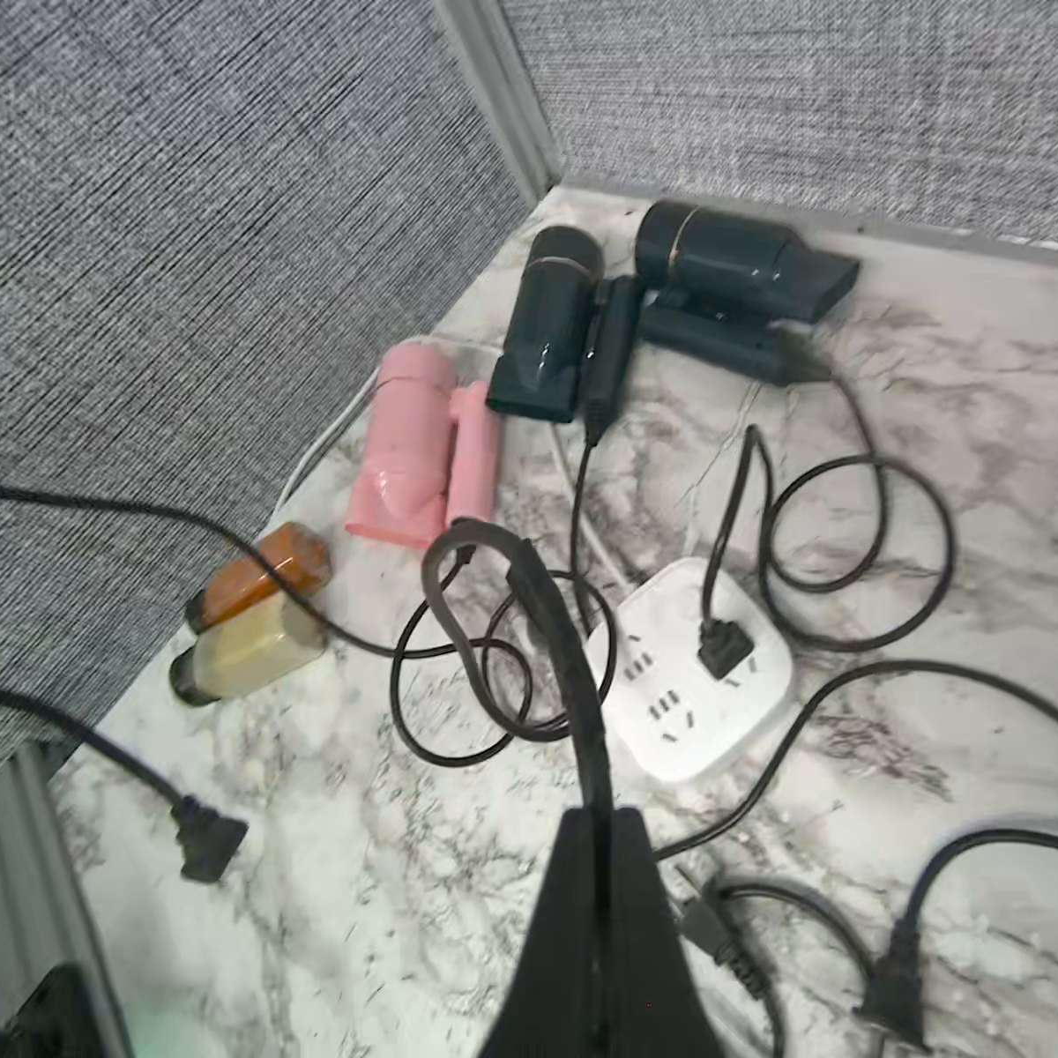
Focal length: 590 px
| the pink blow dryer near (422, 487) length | 152 mm |
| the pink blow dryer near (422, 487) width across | 100 mm |
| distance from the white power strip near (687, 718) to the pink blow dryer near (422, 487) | 261 mm |
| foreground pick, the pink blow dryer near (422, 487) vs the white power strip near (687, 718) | The white power strip |
